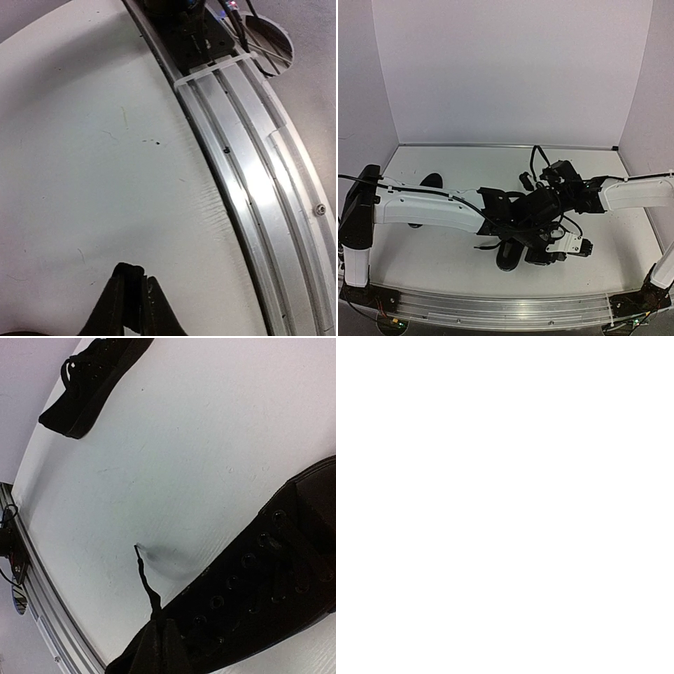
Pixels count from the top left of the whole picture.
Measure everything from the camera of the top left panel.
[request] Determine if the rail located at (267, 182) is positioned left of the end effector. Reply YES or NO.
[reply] NO
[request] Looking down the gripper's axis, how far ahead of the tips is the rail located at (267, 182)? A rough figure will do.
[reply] 10 cm
